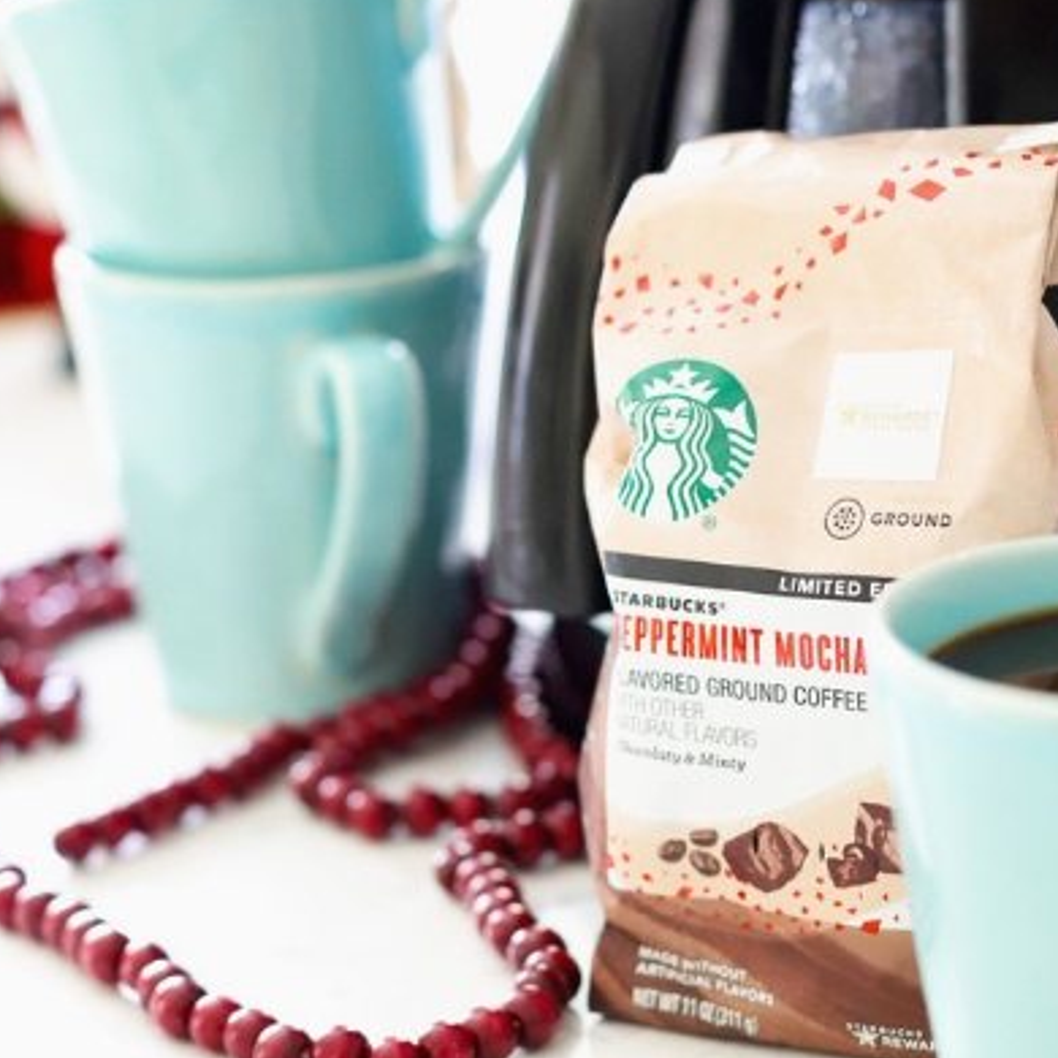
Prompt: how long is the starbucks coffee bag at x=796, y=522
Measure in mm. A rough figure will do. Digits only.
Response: 181

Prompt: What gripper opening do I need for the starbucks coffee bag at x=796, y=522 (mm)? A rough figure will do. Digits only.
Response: 93

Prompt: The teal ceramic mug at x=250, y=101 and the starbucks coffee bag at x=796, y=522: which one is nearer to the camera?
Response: starbucks coffee bag

